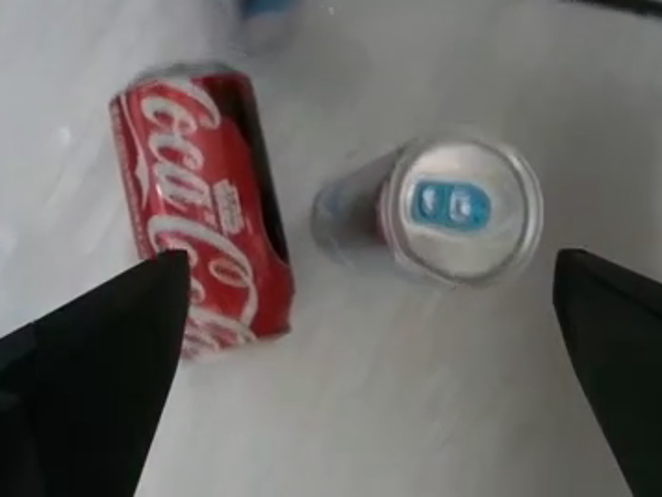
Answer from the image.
Q: If a person looks straight into the lens, is the red cola can at pixel (199, 208) on their right side relative to the slim upright can at pixel (449, 208)?
A: yes
Q: Which edge of the red cola can at pixel (199, 208), right or left as the camera sees it, should a person grab to hold it at the end farthest from the gripper?
A: left
